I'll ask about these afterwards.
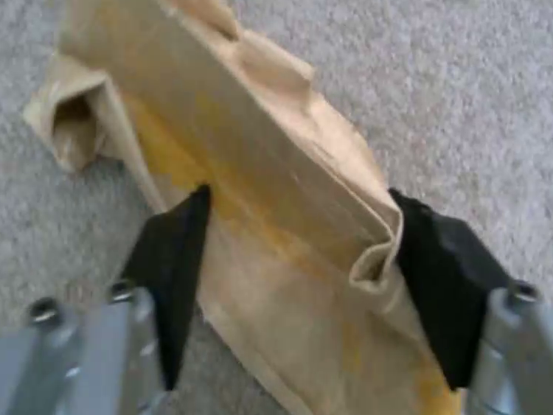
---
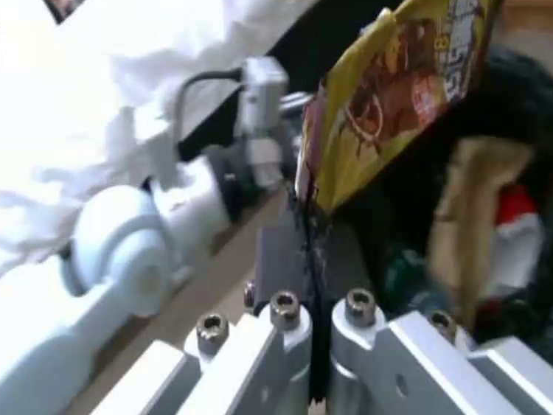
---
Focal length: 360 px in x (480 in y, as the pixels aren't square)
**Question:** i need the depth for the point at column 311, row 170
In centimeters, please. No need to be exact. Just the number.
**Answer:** 13

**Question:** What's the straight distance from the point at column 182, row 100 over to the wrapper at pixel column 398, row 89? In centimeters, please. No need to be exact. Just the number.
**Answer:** 60

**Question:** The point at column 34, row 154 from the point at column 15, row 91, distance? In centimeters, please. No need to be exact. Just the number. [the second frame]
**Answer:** 10

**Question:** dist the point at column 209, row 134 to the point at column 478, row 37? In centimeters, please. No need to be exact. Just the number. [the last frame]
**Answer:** 69

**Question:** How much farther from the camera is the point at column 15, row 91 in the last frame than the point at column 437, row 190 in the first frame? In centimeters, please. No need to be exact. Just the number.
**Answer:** 47

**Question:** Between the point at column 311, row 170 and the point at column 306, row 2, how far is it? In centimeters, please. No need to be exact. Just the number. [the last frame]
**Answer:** 75

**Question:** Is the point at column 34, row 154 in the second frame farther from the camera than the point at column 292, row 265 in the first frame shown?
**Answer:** yes

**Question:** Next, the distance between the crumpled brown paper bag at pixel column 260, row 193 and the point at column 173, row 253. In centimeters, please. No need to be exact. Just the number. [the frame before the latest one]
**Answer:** 4

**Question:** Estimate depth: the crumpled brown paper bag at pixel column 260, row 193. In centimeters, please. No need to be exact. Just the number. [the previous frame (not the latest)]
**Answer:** 12

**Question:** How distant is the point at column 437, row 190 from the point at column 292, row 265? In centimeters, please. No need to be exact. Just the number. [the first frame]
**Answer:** 8

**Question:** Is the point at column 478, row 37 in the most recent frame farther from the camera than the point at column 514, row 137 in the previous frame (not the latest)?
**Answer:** no

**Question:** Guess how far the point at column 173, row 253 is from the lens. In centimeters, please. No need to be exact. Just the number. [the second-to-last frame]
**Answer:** 9

